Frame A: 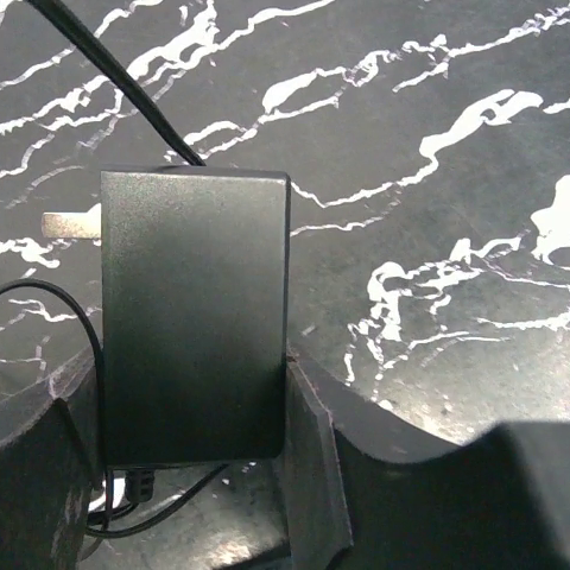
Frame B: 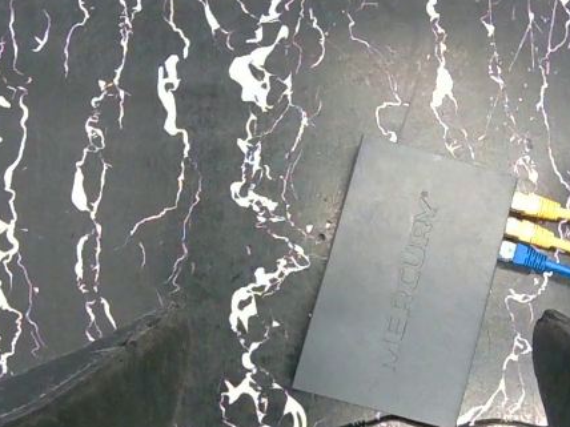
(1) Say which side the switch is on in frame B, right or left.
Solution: right
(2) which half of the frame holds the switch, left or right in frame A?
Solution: left
